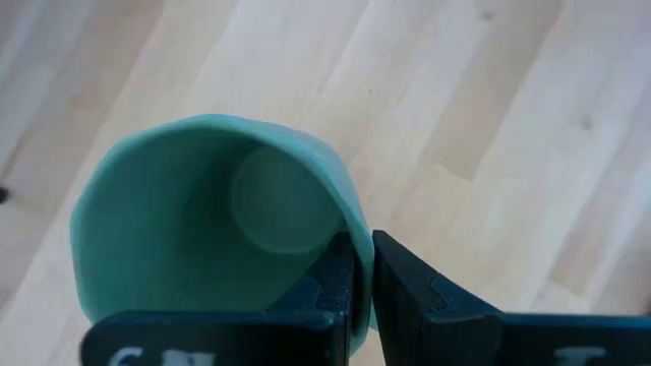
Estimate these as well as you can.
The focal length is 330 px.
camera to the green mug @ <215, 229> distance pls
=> 161mm
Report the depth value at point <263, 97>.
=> 264mm
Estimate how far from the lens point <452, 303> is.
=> 61mm
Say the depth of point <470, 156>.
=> 271mm
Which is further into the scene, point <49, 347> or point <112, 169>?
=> Point <49, 347>
